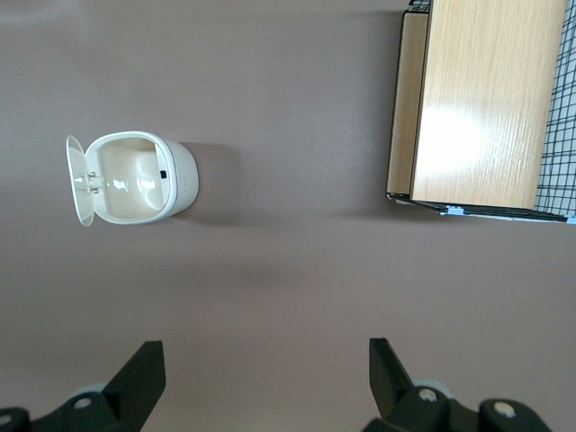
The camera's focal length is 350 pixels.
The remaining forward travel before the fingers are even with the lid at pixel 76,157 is 30.7 centimetres.
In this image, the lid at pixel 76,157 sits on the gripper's left.
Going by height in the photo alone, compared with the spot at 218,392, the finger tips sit higher.
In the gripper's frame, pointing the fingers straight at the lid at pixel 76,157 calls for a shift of 27.2 centimetres to the left and 9.1 centimetres up.
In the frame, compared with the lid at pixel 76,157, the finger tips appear lower.
